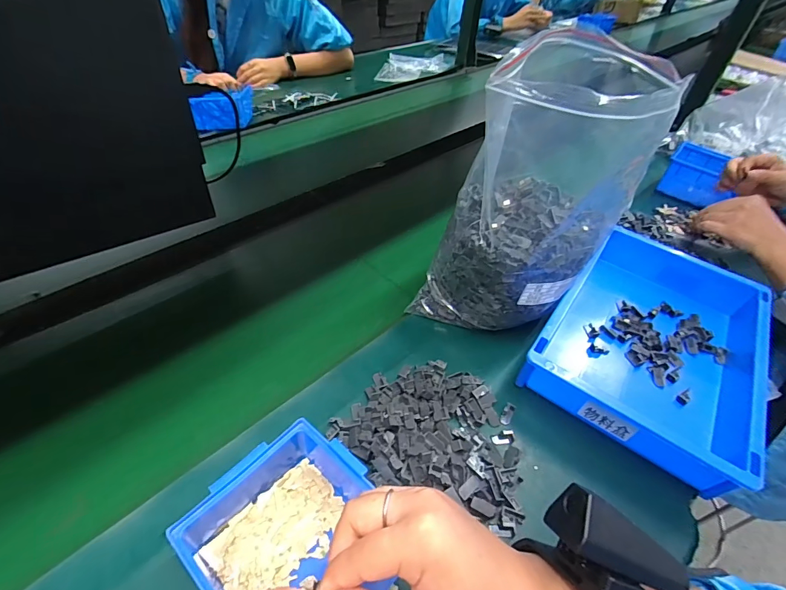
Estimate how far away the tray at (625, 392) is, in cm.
48.5
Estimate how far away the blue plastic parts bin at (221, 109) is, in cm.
91.8
